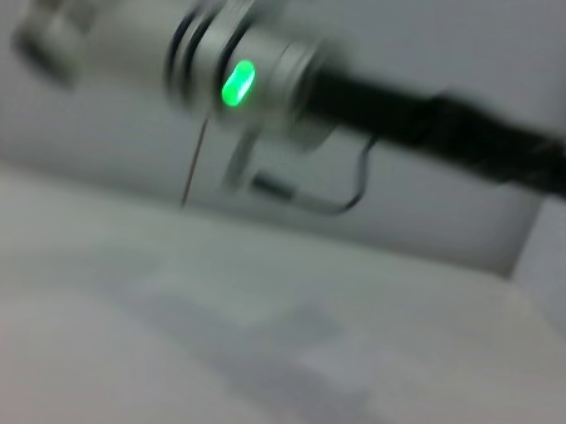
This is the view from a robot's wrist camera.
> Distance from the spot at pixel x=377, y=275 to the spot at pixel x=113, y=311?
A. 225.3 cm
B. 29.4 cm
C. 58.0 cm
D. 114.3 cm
B
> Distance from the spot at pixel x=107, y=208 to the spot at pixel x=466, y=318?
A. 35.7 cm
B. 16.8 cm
A
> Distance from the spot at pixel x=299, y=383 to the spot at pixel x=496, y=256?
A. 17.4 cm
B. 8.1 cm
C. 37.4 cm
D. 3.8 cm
C
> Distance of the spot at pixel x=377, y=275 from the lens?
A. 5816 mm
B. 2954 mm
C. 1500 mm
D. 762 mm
D
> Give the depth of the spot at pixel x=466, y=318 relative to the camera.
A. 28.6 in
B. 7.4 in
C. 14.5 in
A
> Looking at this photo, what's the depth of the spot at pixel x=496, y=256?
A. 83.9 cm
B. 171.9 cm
A
